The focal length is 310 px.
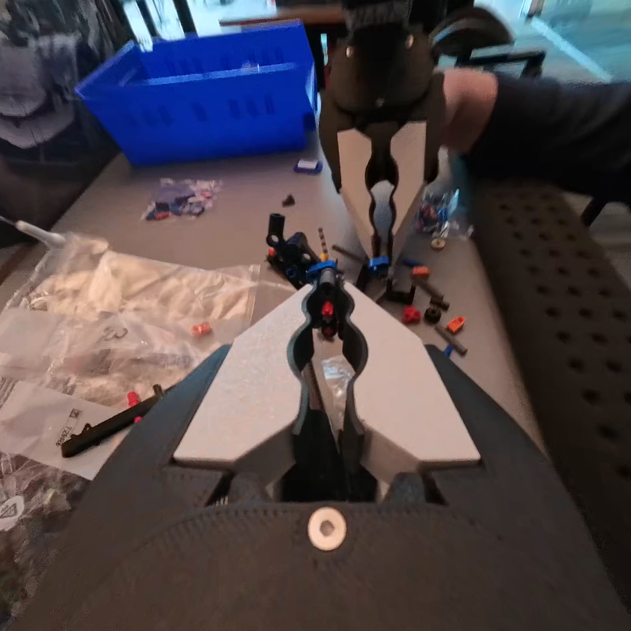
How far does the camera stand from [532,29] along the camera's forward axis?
2798 millimetres

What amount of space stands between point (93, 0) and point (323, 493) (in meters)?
0.71

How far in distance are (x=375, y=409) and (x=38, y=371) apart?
0.29 meters

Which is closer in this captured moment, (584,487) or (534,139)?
(584,487)

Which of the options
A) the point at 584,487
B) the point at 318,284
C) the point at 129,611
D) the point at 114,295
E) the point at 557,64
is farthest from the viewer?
the point at 557,64

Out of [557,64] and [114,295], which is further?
[557,64]

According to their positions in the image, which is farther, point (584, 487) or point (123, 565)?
point (584, 487)

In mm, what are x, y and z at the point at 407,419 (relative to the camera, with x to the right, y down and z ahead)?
(22, 24, 70)

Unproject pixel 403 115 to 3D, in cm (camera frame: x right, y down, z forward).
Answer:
(6.5, -14.5, 22.0)

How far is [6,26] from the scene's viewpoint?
355mm

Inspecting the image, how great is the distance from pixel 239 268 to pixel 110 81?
15.10 inches

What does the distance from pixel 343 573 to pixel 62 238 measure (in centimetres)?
24.7

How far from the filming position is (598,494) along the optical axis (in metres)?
0.16

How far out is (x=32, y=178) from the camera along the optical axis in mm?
385

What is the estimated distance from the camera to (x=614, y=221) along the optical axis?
4.146ft

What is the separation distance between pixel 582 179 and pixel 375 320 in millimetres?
361

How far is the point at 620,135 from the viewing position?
27.7 centimetres

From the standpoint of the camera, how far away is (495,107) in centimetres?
28.4

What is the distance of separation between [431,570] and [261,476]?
3.8 cm

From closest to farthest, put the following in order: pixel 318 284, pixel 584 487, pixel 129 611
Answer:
pixel 129 611 < pixel 318 284 < pixel 584 487

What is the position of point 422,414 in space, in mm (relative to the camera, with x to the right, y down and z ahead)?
(26, 24, 71)

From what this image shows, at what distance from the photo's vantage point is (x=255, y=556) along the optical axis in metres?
0.05

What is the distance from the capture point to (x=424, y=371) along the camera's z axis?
3.27 inches
